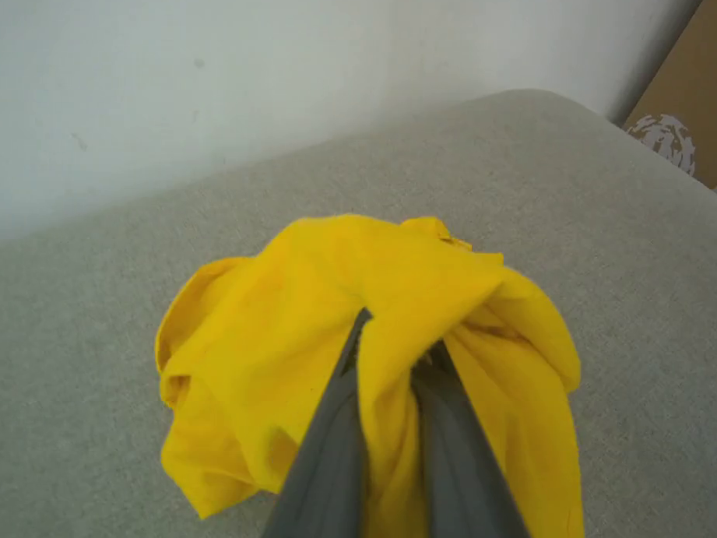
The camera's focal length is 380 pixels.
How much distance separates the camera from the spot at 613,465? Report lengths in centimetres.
21.0 cm.

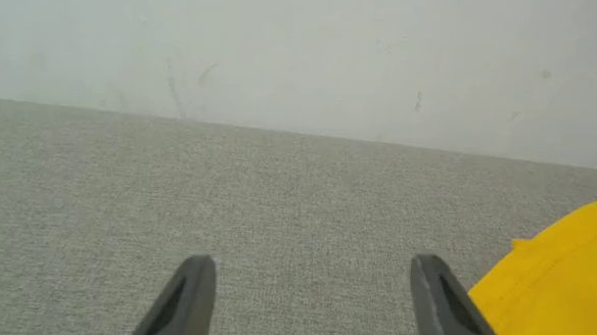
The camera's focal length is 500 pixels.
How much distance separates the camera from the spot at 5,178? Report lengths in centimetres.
31.2 cm.

